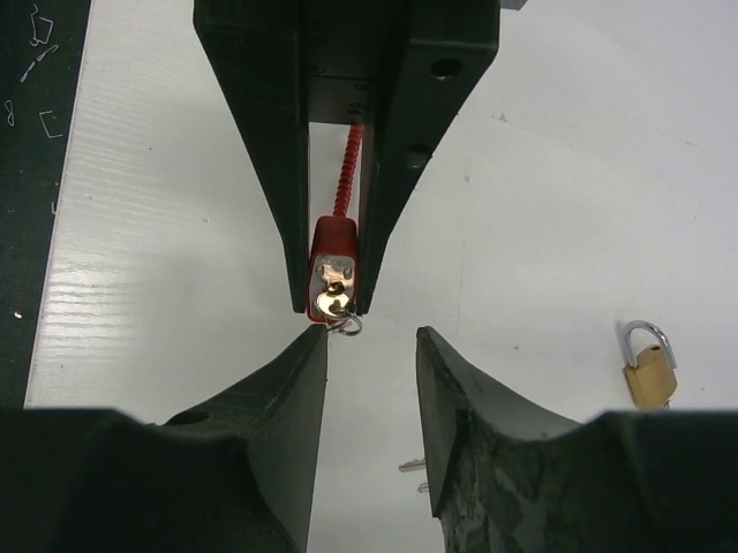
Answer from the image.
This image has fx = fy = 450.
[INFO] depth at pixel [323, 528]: 26 centimeters.
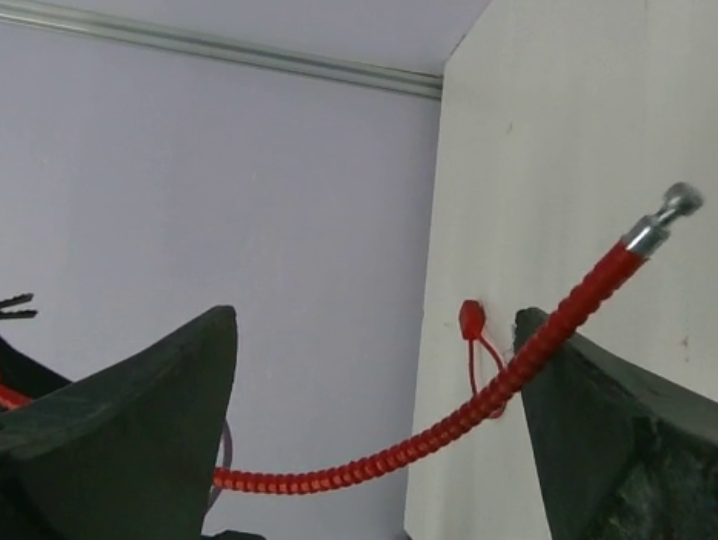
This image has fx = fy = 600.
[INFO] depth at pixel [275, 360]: 91 centimeters.
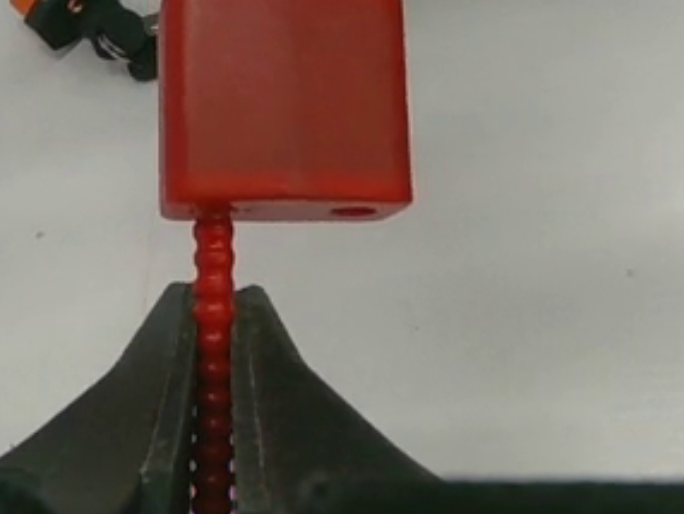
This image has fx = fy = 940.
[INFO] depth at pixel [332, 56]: 12 centimeters.
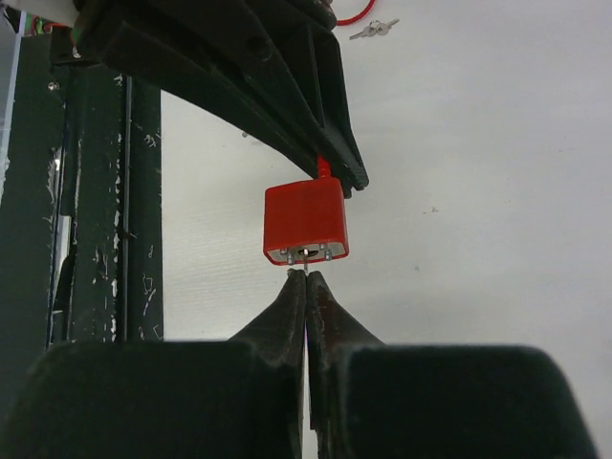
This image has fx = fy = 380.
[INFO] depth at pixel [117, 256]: 36 centimeters.
